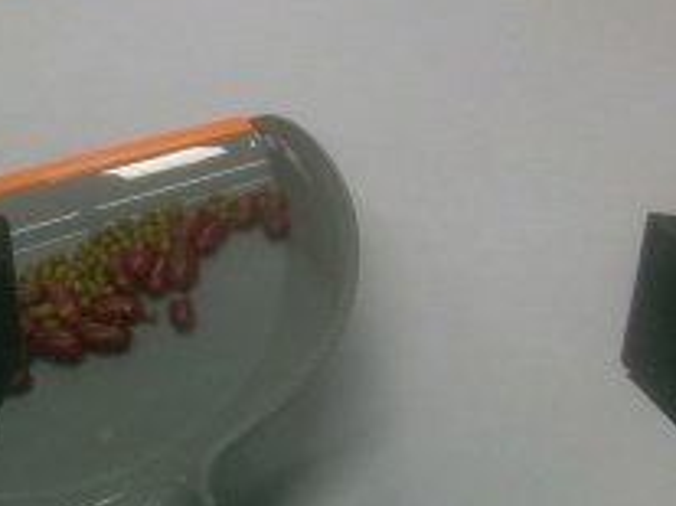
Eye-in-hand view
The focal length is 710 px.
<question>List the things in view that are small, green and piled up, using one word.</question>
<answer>beans</answer>
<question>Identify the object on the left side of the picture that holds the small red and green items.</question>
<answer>It is a grey scoop-like container with a curved rim.</answer>
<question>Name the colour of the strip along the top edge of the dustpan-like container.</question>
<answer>bright orange</answer>
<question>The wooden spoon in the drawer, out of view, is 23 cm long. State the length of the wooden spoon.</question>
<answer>The wooden spoon is 23 cm long.</answer>
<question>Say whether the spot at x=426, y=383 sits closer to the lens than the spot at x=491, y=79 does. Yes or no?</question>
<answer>yes</answer>
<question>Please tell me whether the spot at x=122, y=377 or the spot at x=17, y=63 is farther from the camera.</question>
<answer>the spot at x=17, y=63</answer>
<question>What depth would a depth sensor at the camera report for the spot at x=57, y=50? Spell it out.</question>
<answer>thirty-one centimetres</answer>
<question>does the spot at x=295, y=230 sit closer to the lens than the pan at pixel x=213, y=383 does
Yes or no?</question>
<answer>no</answer>
